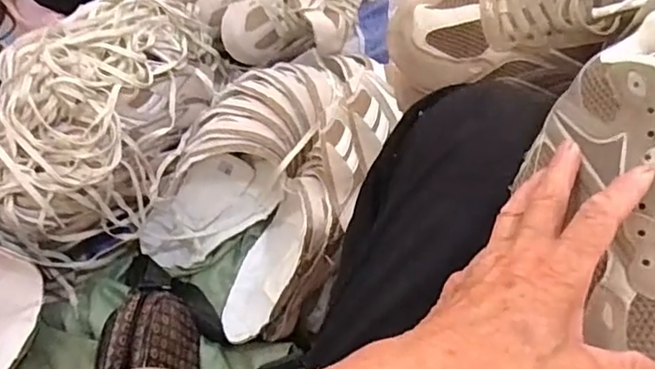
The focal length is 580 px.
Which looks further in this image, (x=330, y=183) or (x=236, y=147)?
(x=236, y=147)

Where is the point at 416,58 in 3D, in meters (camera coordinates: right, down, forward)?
(0.075, -0.106, 0.489)

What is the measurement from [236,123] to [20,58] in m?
0.269

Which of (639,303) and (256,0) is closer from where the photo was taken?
(639,303)

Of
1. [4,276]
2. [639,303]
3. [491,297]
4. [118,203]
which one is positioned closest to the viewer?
[491,297]

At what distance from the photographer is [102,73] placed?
0.711 m

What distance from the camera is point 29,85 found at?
0.674 m

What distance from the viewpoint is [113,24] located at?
72.9cm

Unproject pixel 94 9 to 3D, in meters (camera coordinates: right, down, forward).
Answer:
(-0.303, -0.227, 0.752)

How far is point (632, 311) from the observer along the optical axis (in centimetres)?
29.0

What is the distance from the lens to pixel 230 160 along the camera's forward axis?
0.816 meters

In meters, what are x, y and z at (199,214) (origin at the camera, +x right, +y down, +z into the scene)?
(-0.186, 0.044, 0.845)

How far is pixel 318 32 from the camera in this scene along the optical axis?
0.841 metres

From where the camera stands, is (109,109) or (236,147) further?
(236,147)

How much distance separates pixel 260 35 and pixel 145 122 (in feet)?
0.837

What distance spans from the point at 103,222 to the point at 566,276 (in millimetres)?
652

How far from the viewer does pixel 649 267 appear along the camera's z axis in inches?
11.42

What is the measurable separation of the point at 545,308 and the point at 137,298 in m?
0.549

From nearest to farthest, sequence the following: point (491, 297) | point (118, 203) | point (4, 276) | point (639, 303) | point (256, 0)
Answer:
point (491, 297), point (639, 303), point (4, 276), point (118, 203), point (256, 0)

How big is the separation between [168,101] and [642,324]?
642 mm

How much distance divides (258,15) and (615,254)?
717 millimetres

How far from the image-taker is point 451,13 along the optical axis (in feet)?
1.537

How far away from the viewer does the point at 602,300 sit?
0.986 feet
